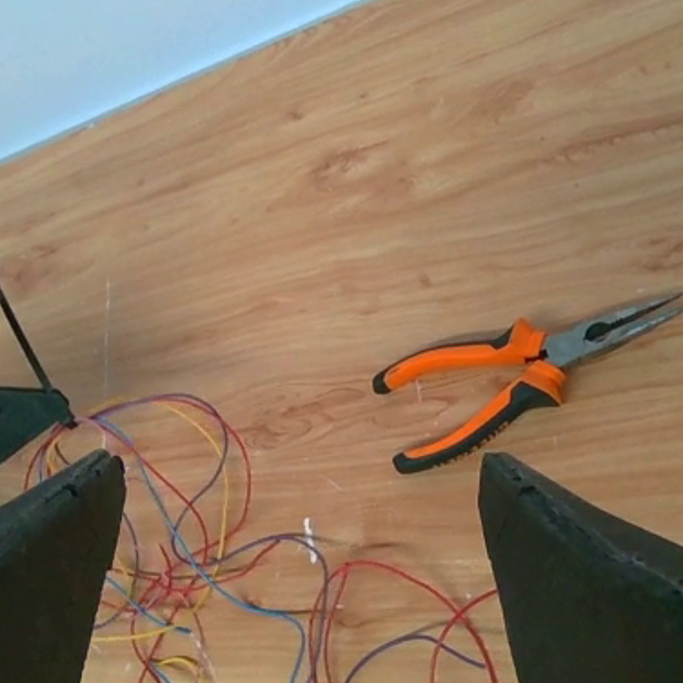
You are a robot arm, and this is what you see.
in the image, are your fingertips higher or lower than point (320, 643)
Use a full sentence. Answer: In the image, the fingertips appear higher than point (320, 643).
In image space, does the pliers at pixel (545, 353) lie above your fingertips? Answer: Yes.
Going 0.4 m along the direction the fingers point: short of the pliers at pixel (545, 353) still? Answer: no
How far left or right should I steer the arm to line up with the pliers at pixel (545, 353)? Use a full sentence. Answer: Taken left-right from the claw, the pliers at pixel (545, 353) is located 0.127 m to the right.
